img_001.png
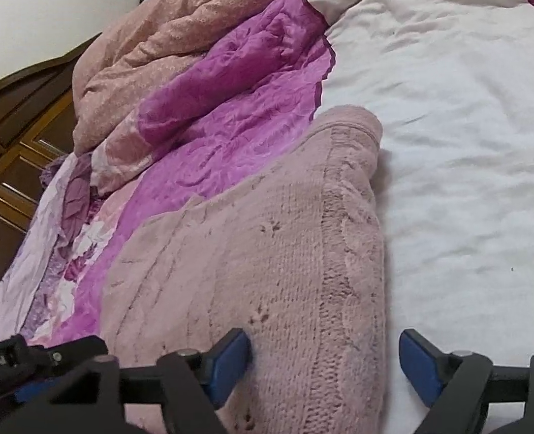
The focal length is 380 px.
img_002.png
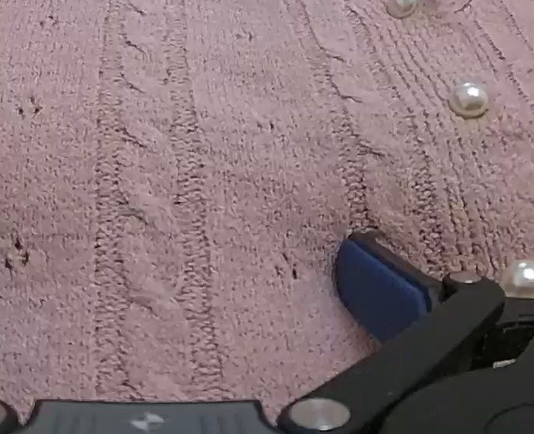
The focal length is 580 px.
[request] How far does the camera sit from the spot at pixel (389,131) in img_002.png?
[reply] 7.1 inches
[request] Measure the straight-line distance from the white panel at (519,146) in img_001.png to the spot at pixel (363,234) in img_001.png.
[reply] 4.7 inches
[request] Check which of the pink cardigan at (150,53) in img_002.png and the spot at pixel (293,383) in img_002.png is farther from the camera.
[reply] the pink cardigan at (150,53) in img_002.png
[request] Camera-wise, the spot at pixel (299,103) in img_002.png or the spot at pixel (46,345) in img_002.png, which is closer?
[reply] the spot at pixel (46,345) in img_002.png
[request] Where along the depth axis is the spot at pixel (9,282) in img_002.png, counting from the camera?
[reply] 5.0 inches
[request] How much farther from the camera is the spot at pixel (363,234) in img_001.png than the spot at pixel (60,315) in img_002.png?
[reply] 2.2 inches
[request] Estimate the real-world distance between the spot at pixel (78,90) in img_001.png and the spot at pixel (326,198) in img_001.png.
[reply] 44.5 inches
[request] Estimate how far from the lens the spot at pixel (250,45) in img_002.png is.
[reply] 8.0 inches
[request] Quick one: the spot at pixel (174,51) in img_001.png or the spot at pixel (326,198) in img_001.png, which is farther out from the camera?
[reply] the spot at pixel (174,51) in img_001.png
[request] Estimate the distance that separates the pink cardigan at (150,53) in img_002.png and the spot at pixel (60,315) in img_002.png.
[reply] 4.1 inches
